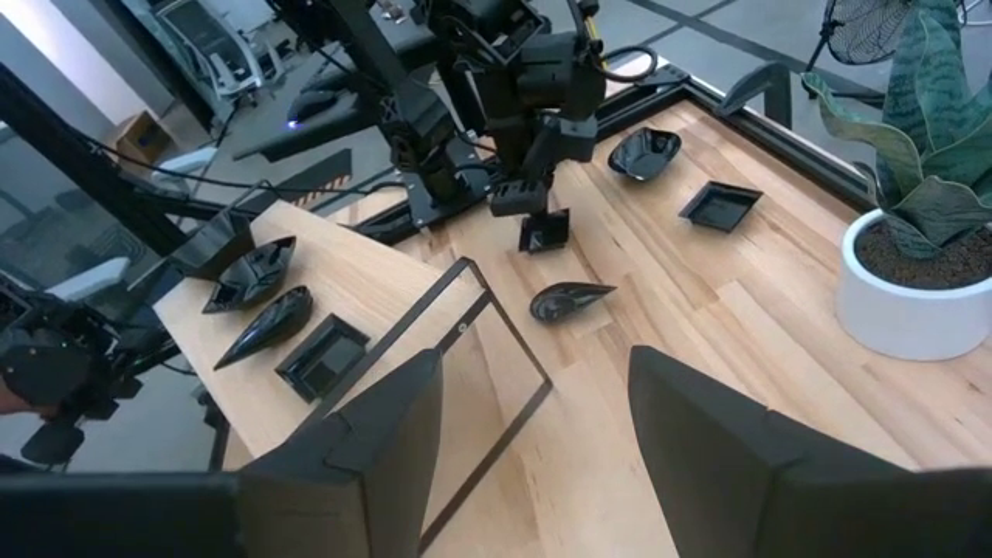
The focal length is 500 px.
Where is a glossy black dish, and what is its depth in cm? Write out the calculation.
Position in the image: (253, 278)
Edges: (208, 300), (290, 259)
Size in the image = √((290 - 208)² + (300 - 259)²) = 92 px
True size ≈ 9.0 cm
Distance = focal length · true size / size in the image = 500 · 9.0 / 92 = 48.9 cm
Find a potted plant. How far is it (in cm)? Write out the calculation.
Position in the image: (915, 289)
Edges: (894, 60), (936, 358)
Size in the image = √((936 - 894)² + (358 - 60)²) = 301 px
True size ≈ 20.7 cm
Distance = focal length · true size / size in the image = 500 · 20.7 / 301 = 34.4 cm
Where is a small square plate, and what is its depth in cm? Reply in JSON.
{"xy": [721, 203], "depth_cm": 53.8}
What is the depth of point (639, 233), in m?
0.565
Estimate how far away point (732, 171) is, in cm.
57.4
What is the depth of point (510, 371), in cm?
50.3
